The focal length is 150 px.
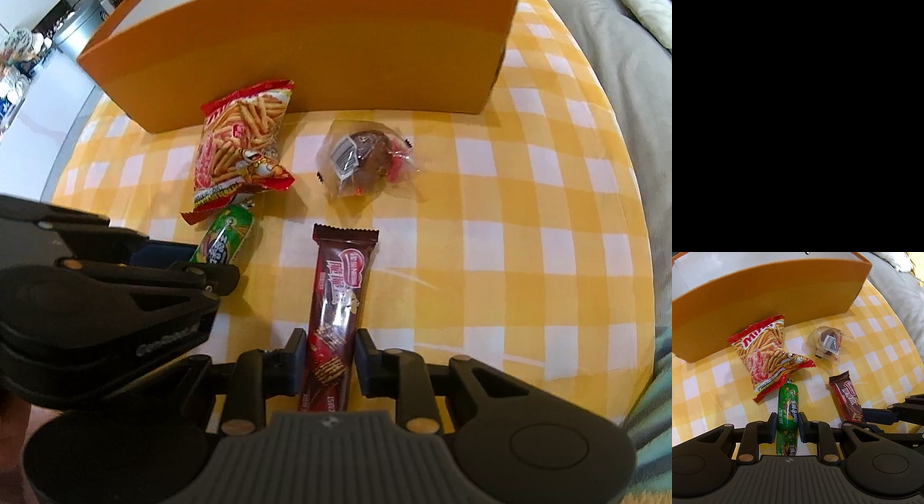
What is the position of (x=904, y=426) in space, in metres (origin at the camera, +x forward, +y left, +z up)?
(0.190, -0.186, -0.082)

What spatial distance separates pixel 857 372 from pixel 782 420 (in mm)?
136

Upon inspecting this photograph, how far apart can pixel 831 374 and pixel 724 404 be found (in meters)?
0.151

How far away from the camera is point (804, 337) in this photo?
21.2cm

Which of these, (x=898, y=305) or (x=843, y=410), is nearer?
(x=843, y=410)

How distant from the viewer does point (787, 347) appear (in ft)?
0.669

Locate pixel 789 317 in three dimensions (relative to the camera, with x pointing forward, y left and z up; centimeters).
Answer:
(19.3, 1.1, 8.6)

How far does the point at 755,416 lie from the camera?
17.1 centimetres

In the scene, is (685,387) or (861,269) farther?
(685,387)

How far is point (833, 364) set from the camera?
0.671 ft

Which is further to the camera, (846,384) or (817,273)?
(846,384)

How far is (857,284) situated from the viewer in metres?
0.171

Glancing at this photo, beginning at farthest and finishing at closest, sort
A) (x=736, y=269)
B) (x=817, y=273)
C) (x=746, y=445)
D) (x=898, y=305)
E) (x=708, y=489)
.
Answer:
(x=898, y=305) > (x=736, y=269) > (x=817, y=273) > (x=746, y=445) > (x=708, y=489)

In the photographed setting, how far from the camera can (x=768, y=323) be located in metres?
0.169

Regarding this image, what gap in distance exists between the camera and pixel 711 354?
0.612ft

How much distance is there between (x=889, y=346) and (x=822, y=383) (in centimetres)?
16.2

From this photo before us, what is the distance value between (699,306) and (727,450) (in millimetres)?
132

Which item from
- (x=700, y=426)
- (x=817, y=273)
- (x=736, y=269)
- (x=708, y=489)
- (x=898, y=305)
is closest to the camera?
(x=708, y=489)

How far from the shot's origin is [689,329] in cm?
12.2

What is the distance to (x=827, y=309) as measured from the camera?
21.2 centimetres

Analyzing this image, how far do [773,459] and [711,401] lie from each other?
0.152 metres

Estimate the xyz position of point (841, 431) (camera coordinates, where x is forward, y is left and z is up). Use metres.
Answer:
(0.095, -0.031, -0.038)

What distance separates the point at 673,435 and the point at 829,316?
1.047ft
